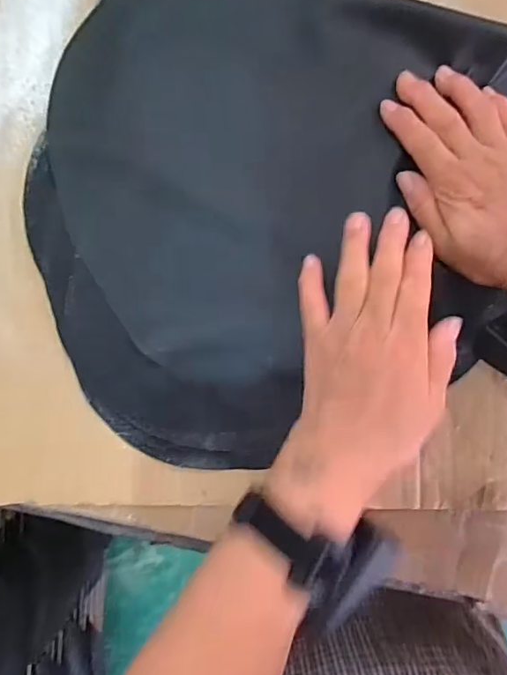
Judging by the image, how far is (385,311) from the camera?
11.60 inches

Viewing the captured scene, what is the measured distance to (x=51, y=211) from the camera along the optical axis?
37.9 cm

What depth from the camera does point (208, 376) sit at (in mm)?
377

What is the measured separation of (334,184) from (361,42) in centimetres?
9.7

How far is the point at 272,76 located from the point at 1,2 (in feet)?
0.69

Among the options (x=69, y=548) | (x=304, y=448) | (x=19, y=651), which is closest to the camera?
(x=304, y=448)

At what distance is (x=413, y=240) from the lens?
310 mm

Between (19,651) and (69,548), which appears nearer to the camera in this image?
(19,651)

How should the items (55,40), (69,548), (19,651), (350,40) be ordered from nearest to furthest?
(350,40) < (55,40) < (19,651) < (69,548)

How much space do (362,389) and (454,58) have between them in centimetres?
24.3

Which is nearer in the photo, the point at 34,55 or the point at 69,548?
the point at 34,55

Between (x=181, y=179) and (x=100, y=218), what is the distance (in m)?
0.06

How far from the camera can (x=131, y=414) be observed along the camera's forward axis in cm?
39.3

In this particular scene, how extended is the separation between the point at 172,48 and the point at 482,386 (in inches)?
12.84

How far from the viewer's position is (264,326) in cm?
37.2

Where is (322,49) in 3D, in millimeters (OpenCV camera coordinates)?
(49, -202, 339)

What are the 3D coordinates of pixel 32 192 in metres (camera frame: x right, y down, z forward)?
(-0.163, -0.109, 0.384)

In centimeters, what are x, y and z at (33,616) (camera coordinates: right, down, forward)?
(-31.5, 40.5, 77.6)

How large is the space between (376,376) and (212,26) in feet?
0.85

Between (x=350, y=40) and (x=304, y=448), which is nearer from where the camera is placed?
(x=304, y=448)

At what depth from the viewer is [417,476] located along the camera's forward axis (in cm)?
37.7

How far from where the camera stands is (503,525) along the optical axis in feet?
1.22

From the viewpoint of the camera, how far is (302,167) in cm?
35.9
